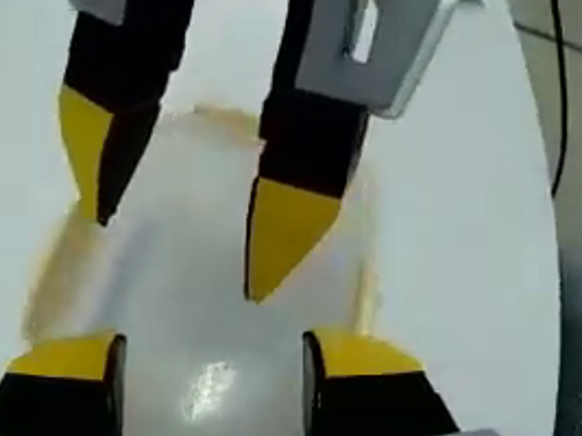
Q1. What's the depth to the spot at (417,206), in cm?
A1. Roughly 27.5 cm from the viewpoint.

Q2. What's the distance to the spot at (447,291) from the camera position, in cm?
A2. About 25.1 cm.

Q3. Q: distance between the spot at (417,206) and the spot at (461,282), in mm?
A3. ~54 mm

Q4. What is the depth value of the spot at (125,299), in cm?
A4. About 22.0 cm from the camera.

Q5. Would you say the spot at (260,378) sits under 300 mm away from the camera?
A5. yes

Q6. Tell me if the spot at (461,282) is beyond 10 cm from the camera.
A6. yes

